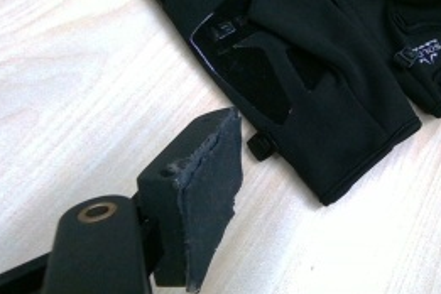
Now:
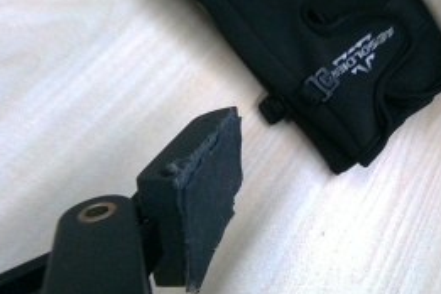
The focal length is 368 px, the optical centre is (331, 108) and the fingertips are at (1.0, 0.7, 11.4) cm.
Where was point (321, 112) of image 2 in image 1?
[308, 148]
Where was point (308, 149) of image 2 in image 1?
[296, 184]
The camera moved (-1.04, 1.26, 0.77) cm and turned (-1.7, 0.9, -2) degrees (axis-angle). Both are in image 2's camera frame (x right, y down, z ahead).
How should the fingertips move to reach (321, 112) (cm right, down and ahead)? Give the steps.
In image 1: (308, 148)
Lens distortion: small
Corrected for the turn = (308, 148) rotated by (1.7, -0.9, 2) degrees = (301, 136)
Shift in y = 136 - 112 = 24 px
Pixels from centre = 136 - 108 = 28 px
Depth = (focal length · move down - pixels from centre · move ahead) / shift = (368 · 1.26 - 28 · 0.77) / 24 = (463.68 - 21.56) / 24 = 442.12 / 24 = 18.4 cm
Right of the camera = (x - centre x) · depth / focal length = (321 - 331) · 18.4 / 368 = -0.5 cm
Down from the camera = (y - centre y) · depth / focal length = (112 - 108) · 18.4 / 368 = 0.2 cm
Offset = (right, down, depth) - fingertips = (-0.5, 0.2, 18.4) - (1.0, 0.7, 11.4) = (-1.5, -0.5, 7.0) cm
Is that point where the fingertips would close? no
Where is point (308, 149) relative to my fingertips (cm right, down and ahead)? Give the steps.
In image 1: (296, 184)
Lens distortion: small
Corrected for the turn = (296, 184) rotated by (1.7, -0.9, 2) degrees = (288, 171)
Shift in y = 171 - 149 = 22 px
Pixels from centre = 171 - 108 = 63 px
Depth = (focal length · move down - pixels from centre · move ahead) / shift = (368 · 1.26 - 63 · 0.77) / 22 = (463.68 - 48.51) / 22 = 415.17 / 22 = 18.9 cm
Right of the camera = (x - centre x) · depth / focal length = (308 - 331) · 18.9 / 368 = -1.2 cm
Down from the camera = (y - centre y) · depth / focal length = (149 - 108) · 18.9 / 368 = 2.1 cm
Offset = (right, down, depth) - fingertips = (-1.2, 2.1, 18.9) - (1.0, 0.7, 11.4) = (-2.2, 1.4, 7.5) cm
Is that point where the fingertips would close? no
